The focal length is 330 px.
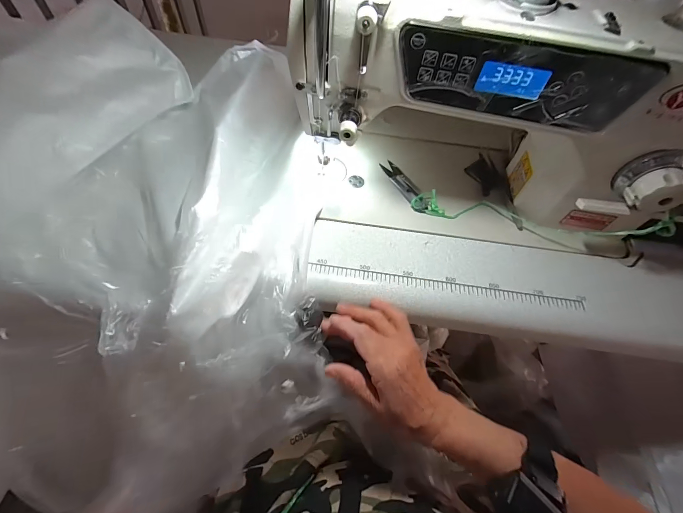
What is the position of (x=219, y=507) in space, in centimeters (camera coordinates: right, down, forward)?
(-14.3, 29.4, 38.3)

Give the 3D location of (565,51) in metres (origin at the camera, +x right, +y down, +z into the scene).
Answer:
(0.174, -0.159, 0.253)

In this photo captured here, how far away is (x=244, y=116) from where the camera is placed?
40.1cm

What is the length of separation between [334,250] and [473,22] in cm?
24.5

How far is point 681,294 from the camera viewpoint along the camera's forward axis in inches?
14.87

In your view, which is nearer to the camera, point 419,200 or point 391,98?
point 391,98

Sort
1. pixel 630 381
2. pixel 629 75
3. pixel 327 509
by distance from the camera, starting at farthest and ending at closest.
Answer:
pixel 630 381
pixel 327 509
pixel 629 75

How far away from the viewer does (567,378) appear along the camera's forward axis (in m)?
0.702

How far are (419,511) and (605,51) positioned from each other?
0.433m

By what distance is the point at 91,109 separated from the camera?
0.372m

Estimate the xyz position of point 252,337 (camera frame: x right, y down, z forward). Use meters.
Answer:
(-0.097, 0.088, 0.355)

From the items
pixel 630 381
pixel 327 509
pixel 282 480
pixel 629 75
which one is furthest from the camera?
pixel 630 381

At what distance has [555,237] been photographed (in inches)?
15.86

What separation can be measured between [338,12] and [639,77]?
0.245 m

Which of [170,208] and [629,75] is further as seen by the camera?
[170,208]

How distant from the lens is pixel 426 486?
355 millimetres

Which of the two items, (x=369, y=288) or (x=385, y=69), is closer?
(x=385, y=69)

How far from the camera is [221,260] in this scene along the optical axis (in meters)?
0.324

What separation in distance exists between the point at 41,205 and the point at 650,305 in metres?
0.674

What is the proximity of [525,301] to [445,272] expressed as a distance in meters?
0.091

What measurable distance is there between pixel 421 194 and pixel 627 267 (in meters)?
0.250

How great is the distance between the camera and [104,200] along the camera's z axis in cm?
37.6

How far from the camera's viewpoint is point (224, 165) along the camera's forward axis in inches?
14.10
